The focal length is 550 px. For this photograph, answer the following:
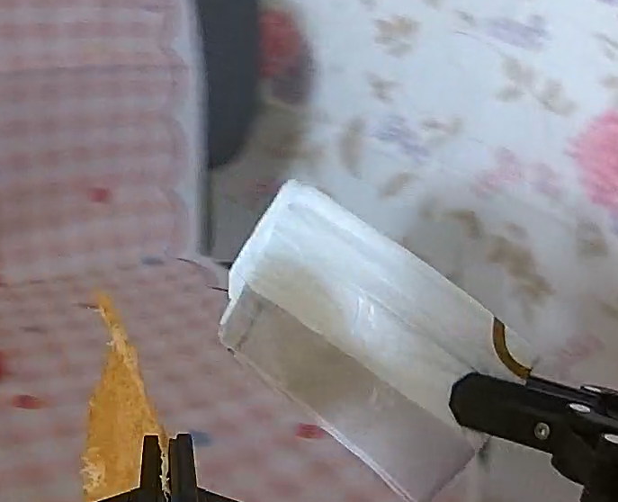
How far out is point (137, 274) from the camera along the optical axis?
1.636 ft

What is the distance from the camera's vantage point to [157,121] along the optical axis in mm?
503

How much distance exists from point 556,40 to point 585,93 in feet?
0.22

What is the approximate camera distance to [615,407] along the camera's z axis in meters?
0.18

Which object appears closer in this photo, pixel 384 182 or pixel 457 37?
pixel 457 37

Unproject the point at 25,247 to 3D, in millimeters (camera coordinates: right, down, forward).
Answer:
(-246, -7, 443)

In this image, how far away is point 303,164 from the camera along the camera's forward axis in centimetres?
79.1

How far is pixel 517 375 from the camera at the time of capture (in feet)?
0.58

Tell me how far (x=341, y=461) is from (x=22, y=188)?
1.105 ft

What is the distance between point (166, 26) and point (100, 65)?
8.2 centimetres

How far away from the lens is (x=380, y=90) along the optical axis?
2.325 feet

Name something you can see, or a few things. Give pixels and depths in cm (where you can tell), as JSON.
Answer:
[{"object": "wrapper", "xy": [357, 335], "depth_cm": 20.4}, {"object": "thin yellow felt disc", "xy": [119, 402]}]

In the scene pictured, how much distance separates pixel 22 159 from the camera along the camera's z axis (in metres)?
0.42

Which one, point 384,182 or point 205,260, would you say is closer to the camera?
point 205,260

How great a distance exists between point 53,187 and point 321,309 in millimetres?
337

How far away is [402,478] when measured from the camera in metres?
0.20

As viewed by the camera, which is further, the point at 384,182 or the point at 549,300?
the point at 384,182

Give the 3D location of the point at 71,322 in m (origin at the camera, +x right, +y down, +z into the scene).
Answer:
(-0.177, 0.053, 0.387)
